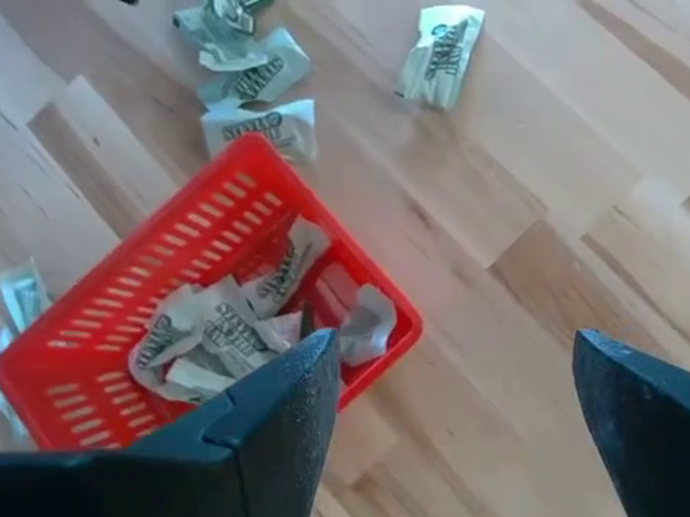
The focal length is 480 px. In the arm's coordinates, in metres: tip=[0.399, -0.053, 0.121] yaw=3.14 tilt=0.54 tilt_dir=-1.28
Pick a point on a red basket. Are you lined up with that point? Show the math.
Red basket: at (212, 235)
Spot straight below the gripper: (483, 342)
Error right in the picture ~ -0.126 m
Error up in the picture ~ 0.051 m
Picture right, in the arm's axes = (cos(yaw), sin(yaw)) = (cos(3.14), sin(3.14)) = (-1.000, 0.002)
Picture up, in the arm's axes = (-sin(yaw), cos(yaw)) = (-0.002, -1.000)
Move = error right * picture right + error up * picture up = -0.126 * (-1.000, 0.002) + 0.051 * (-0.002, -1.000) = (0.126, -0.051) m
New position = tip + move = (0.399, -0.053) + (0.126, -0.051) = (0.525, -0.104) m
Distance to move = sqrt(0.126**2 + (-0.051)**2) = 0.136 m
Lined up (within 0.02 m)? 0.136 >= 0.02, so no
